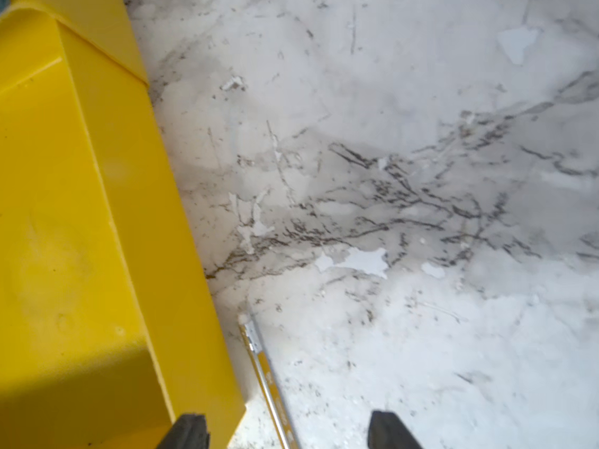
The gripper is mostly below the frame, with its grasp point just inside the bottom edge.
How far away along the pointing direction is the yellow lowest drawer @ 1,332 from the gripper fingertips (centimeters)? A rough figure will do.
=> 10
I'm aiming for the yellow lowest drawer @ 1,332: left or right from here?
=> left
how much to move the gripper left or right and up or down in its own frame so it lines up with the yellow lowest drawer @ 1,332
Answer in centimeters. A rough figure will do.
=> left 16, down 5
